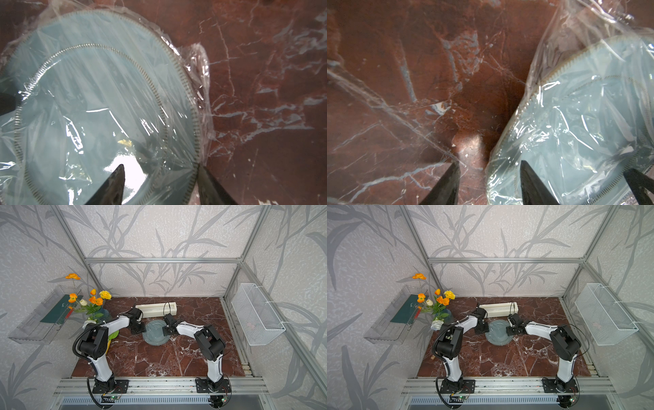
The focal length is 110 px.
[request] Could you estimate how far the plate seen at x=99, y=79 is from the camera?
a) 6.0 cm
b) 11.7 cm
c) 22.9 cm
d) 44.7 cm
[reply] b
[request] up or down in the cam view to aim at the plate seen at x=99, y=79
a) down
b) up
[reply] b
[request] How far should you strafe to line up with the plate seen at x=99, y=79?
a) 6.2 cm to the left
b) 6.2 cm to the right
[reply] a
